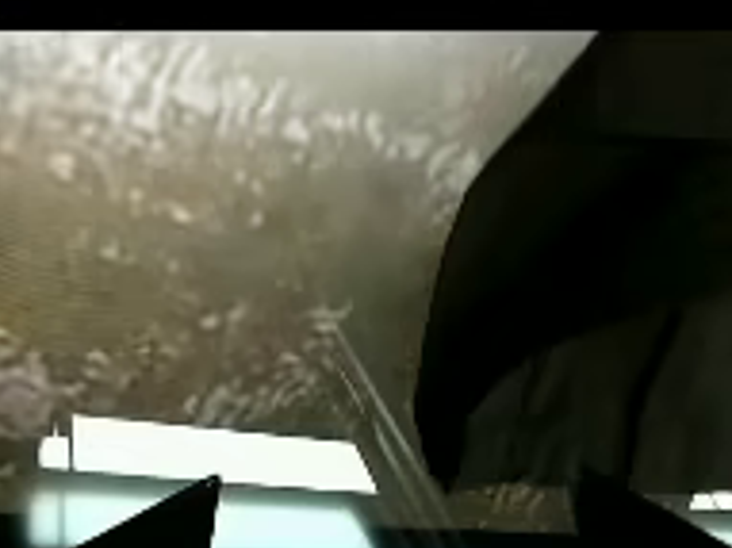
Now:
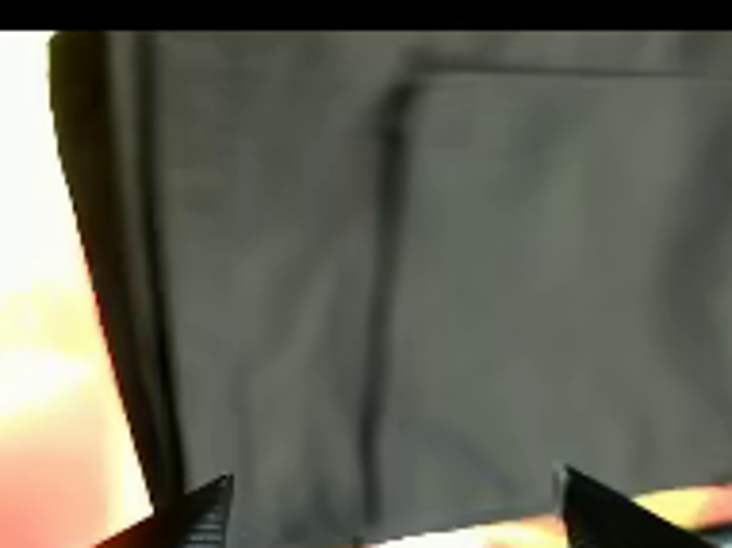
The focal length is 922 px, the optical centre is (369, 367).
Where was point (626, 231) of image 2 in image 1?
out of view
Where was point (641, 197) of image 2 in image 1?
out of view
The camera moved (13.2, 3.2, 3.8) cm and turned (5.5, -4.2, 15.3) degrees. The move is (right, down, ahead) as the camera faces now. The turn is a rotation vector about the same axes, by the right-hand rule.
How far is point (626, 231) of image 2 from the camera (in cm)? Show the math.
In image 1: out of view, so can't triangulate
Depth by eye: about 22.7 cm
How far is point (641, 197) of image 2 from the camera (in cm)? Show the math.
In image 1: out of view, so can't triangulate
Depth by eye: about 22.5 cm
